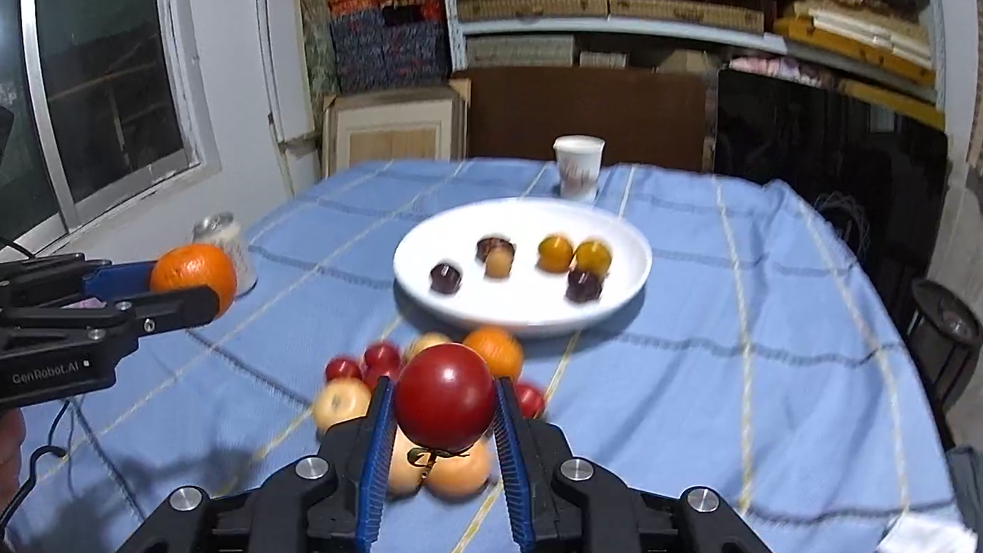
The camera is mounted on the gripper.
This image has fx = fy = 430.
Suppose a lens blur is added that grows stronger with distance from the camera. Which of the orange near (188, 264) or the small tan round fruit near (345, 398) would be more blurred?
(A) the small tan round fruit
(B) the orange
A
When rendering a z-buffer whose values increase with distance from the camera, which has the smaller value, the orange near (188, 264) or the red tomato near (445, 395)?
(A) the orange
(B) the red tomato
B
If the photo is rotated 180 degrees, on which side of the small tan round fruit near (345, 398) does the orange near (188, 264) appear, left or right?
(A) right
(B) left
A
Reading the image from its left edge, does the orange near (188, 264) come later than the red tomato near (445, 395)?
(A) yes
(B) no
B
